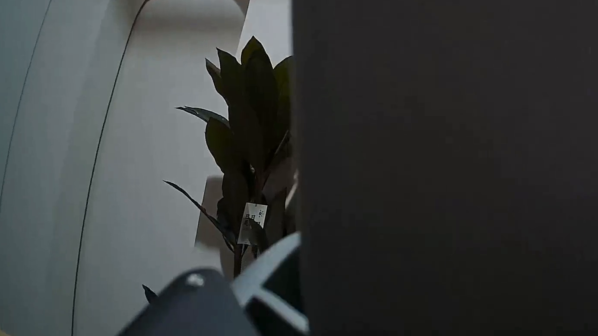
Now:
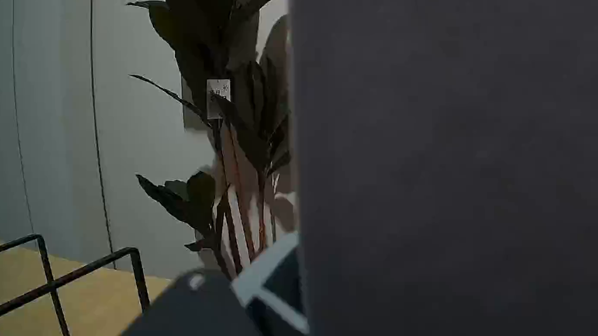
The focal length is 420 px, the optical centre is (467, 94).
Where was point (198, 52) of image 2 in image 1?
[245, 173]
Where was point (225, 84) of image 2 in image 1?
[261, 209]
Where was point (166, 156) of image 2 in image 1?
[159, 263]
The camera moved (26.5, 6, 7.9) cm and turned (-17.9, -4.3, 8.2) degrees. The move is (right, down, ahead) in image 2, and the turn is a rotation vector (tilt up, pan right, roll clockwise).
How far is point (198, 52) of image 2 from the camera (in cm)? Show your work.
In image 1: (245, 173)
Lens distortion: too large to triangulate
Depth by eye ~ 127.2 cm
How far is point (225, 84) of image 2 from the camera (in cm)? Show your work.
In image 1: (261, 209)
Lens distortion: too large to triangulate
Depth by eye ~ 130.4 cm
